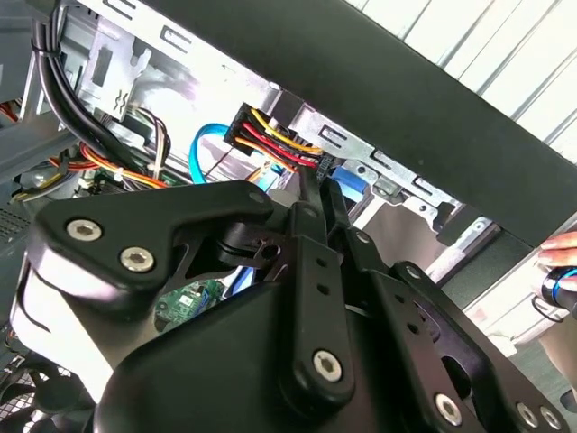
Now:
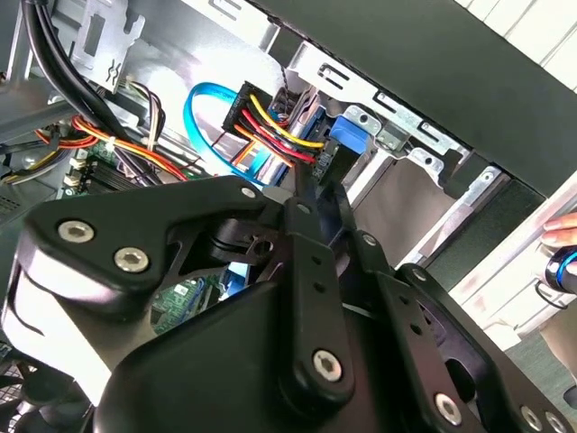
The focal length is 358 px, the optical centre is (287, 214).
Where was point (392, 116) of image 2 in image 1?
[388, 172]
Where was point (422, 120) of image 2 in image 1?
[416, 176]
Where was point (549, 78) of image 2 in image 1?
[537, 143]
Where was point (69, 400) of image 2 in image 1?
[79, 408]
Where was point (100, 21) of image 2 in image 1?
[108, 53]
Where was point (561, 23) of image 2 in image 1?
[560, 51]
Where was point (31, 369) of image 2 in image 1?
[42, 377]
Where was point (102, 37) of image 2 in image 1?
[110, 68]
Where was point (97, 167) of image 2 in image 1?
[105, 186]
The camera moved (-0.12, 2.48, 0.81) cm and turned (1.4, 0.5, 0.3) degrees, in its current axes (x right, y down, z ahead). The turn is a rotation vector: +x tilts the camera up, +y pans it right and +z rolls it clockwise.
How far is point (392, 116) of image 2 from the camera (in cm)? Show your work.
In image 1: (388, 172)
Lens distortion: small
Corrected for the turn = (388, 172) rotated by (-1.4, -0.5, -0.3) degrees = (384, 180)
Shift in y = 180 - 116 = 64 px
Pixels from centre = 180 - 214 = -34 px
Depth = (focal length · move down - pixels from centre · move ahead) / shift = (358 · 2.48 - (-34) · 0.81) / 64 = (887.84 - (-27.54)) / 64 = 915.38 / 64 = 14.3 cm
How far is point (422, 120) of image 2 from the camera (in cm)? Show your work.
In image 1: (416, 176)
Lens distortion: small
Corrected for the turn = (416, 176) rotated by (-1.4, -0.5, -0.3) degrees = (412, 184)
Shift in y = 184 - 120 = 64 px
Pixels from centre = 184 - 214 = -30 px
Depth = (focal length · move down - pixels from centre · move ahead) / shift = (358 · 2.48 - (-30) · 0.81) / 64 = (887.84 - (-24.3)) / 64 = 912.14 / 64 = 14.3 cm
